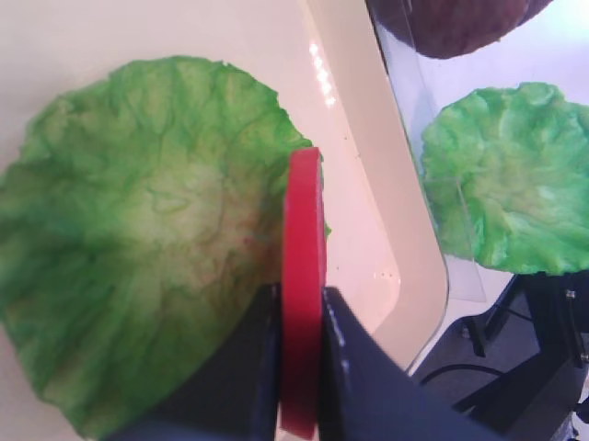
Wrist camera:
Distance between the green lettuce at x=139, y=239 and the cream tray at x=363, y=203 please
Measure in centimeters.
That's roughly 12.7 centimeters.
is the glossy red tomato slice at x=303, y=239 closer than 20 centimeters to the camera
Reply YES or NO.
YES.
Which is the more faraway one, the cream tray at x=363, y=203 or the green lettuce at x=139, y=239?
My answer is the cream tray.
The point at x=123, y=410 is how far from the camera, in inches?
Somewhere near 4.9 inches.
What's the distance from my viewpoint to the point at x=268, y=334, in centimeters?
The camera is 9.0 centimeters from the point at x=268, y=334.
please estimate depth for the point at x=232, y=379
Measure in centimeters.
Looks like 7.5 centimeters.
